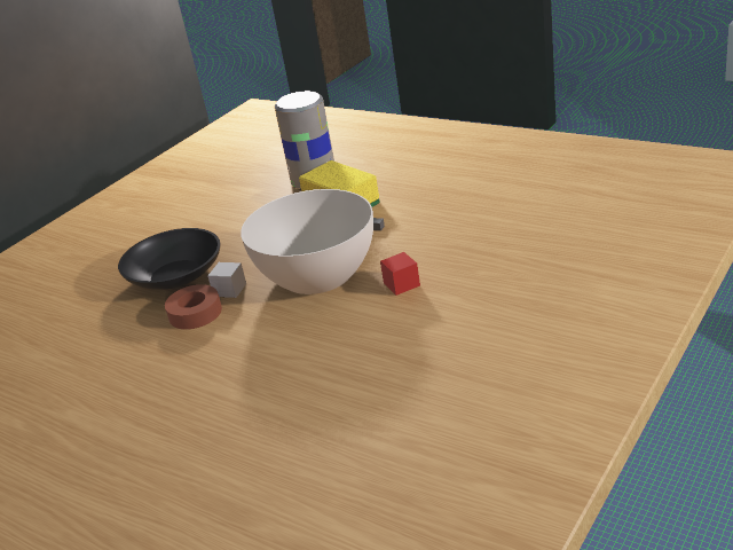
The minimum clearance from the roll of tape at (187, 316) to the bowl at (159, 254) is 0.4 in.
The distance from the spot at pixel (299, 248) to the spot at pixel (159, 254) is 7.1 in.
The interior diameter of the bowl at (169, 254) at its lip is 4.6 in.
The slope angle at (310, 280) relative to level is 64 deg.
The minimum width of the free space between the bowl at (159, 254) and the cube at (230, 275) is 0.4 in.
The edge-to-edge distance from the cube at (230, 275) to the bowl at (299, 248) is 0.7 in.
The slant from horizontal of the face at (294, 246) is 52 deg.
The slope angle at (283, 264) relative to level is 84 deg.
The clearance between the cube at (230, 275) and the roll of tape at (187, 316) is 0.2 in.
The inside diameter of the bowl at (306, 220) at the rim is 5.8 in.
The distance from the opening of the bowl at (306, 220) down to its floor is 2.7 in.
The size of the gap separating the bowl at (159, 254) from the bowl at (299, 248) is 2.0 in.
